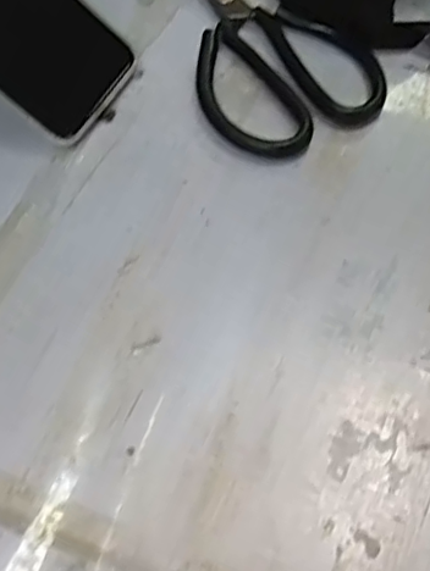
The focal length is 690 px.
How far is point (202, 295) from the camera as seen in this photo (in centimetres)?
32.8

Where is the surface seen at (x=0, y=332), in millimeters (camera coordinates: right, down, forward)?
(-95, 20, 321)

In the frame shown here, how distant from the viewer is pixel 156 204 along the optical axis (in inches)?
13.83

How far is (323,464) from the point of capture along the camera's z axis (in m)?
0.29

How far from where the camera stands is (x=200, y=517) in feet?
0.94

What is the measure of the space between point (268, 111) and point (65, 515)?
0.737 feet

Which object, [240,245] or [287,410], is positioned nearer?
[287,410]

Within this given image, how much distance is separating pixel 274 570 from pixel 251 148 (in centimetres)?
20.2

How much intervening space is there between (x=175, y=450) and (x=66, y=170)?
0.508 ft

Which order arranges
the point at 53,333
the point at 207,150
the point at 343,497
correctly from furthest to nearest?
1. the point at 207,150
2. the point at 53,333
3. the point at 343,497

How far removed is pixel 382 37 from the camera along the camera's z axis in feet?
1.28

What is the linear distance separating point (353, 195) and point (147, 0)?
18.5cm

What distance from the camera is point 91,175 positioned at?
360 millimetres

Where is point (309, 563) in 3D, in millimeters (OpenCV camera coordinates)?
(37, 108, 279)

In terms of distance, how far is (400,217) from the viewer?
34.8 cm

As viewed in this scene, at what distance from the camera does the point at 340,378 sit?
311mm

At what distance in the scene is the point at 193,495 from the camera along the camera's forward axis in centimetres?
29.0

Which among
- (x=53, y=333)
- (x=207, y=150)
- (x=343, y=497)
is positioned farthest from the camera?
(x=207, y=150)

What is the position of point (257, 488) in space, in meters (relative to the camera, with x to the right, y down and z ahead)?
(0.018, 0.083, 0.291)

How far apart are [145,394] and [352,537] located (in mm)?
104

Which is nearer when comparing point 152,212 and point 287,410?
point 287,410

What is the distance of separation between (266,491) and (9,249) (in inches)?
6.51

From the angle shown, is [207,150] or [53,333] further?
[207,150]
